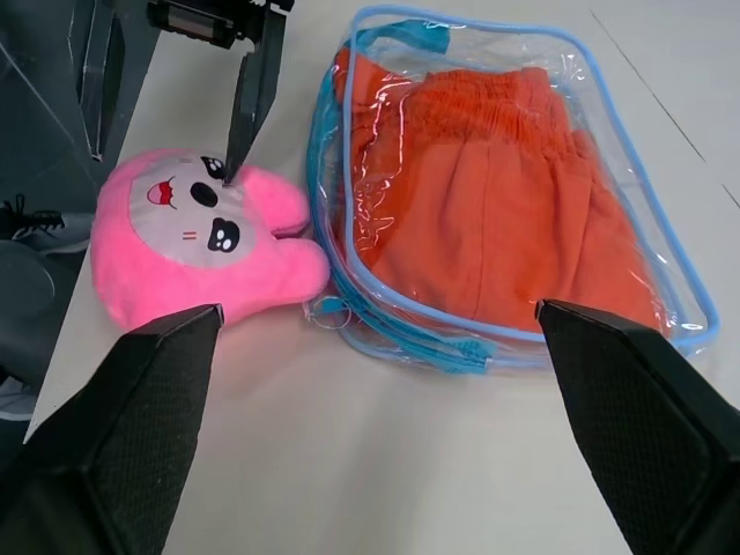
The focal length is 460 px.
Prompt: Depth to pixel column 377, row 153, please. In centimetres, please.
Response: 24.9 centimetres

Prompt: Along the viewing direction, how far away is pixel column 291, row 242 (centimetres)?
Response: 20.2 centimetres

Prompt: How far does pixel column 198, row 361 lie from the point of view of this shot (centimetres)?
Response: 8.8 centimetres

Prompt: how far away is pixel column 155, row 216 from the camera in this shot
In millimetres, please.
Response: 179 millimetres

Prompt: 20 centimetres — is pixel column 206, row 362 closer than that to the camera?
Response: yes

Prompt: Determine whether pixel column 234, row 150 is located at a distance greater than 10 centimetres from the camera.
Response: yes

